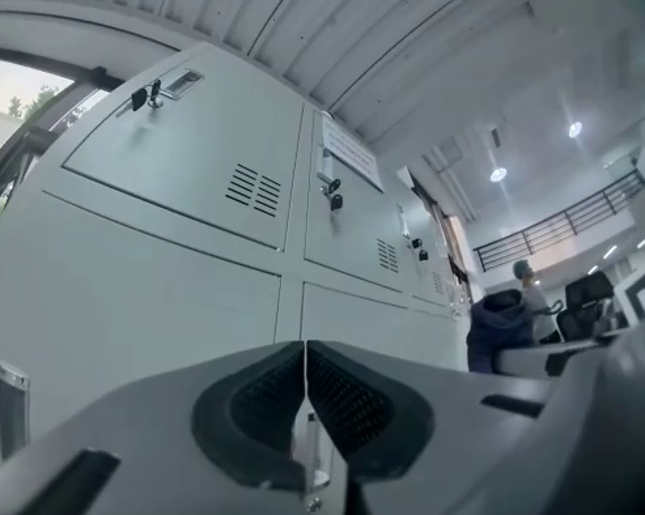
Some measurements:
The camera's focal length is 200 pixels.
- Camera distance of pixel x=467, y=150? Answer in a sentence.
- The z-distance from the camera to pixel x=467, y=150 is 3.624 m.
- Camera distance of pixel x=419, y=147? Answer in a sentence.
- The z-distance from the camera to pixel x=419, y=147 is 1.323 m.
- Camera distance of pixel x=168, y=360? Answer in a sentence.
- The z-distance from the camera to pixel x=168, y=360 is 0.122 m.
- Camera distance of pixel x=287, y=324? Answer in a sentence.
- The z-distance from the camera to pixel x=287, y=324 is 0.205 m.
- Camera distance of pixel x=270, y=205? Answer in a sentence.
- The z-distance from the camera to pixel x=270, y=205 is 0.240 m.
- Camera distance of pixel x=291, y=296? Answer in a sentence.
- The z-distance from the camera to pixel x=291, y=296 is 0.220 m.
